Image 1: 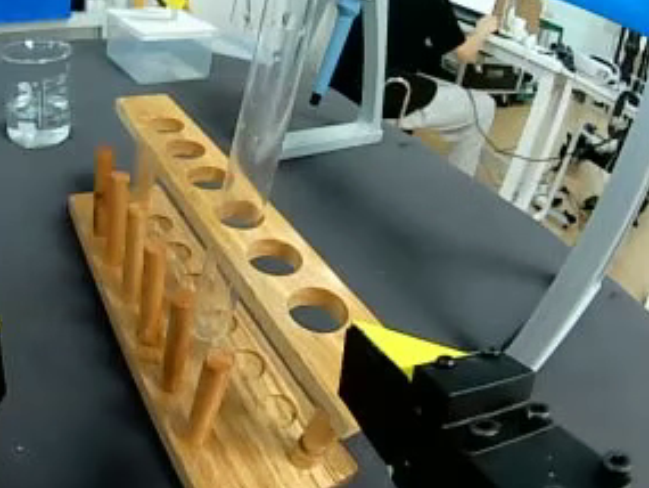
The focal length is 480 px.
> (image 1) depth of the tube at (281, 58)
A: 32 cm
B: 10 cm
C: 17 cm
C
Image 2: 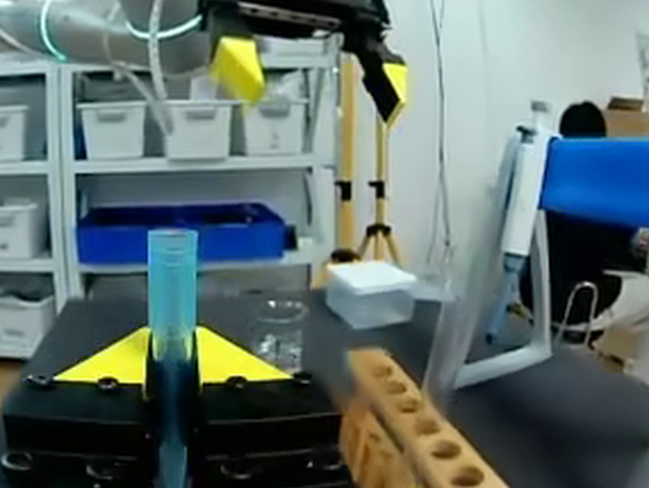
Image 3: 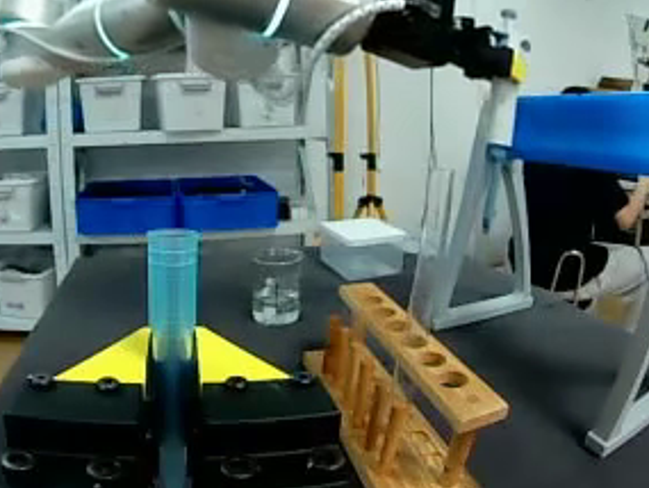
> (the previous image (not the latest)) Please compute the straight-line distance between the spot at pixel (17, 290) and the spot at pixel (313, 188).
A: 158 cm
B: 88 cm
A
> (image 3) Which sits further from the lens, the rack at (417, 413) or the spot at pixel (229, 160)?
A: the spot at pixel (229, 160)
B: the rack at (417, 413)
A
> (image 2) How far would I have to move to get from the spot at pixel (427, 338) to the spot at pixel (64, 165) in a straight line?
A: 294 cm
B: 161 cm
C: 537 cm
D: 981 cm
B
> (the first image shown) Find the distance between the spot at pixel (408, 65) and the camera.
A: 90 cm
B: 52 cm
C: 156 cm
C
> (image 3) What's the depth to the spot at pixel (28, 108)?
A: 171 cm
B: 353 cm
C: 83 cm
A
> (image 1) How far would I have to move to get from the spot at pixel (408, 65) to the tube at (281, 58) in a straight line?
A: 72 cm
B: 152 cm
B
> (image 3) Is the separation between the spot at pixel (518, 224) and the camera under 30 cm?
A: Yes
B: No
B
